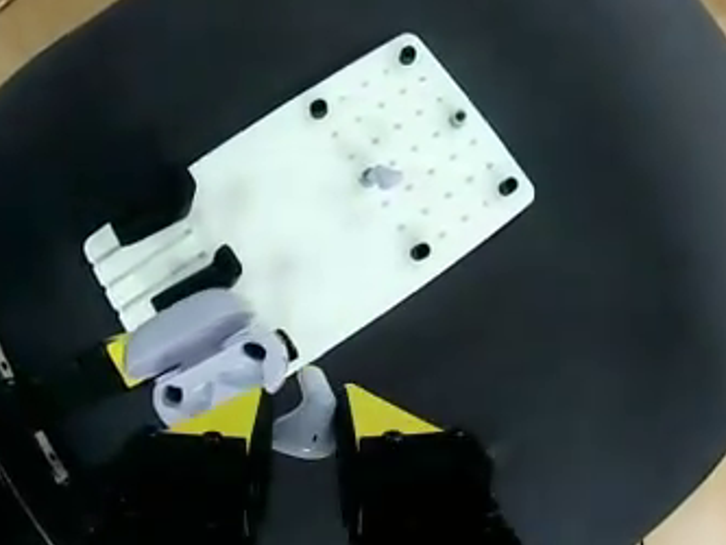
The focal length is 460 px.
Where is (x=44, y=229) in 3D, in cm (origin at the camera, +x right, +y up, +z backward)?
(-24.7, 2.8, -29.7)

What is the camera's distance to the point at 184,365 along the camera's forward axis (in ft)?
0.484

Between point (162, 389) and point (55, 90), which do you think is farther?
point (55, 90)

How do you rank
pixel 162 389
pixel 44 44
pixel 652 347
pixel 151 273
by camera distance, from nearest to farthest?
pixel 162 389 → pixel 151 273 → pixel 652 347 → pixel 44 44

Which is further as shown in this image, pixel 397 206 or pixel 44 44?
pixel 44 44

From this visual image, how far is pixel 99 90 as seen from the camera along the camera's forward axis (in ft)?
1.001

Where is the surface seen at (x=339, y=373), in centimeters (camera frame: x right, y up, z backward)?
(-1.5, -6.9, -30.8)

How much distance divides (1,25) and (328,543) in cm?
170.7

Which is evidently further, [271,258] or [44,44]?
[44,44]

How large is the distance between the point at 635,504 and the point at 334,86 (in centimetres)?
43.6

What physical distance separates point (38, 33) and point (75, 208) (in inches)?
50.01

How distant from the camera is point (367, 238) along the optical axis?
30.7cm

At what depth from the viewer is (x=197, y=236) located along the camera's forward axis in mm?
298

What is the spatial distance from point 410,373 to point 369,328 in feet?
0.143

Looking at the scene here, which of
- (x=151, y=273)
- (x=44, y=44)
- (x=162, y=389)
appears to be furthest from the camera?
(x=44, y=44)

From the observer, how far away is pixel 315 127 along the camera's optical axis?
1.014 ft

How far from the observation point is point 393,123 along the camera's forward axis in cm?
31.3

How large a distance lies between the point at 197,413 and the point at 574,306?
278mm

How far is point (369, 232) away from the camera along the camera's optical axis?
30.7cm

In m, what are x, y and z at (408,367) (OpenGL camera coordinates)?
(0.032, -0.065, -0.312)

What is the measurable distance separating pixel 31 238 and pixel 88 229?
56mm

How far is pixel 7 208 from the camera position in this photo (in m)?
0.295

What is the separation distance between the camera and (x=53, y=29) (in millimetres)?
1033
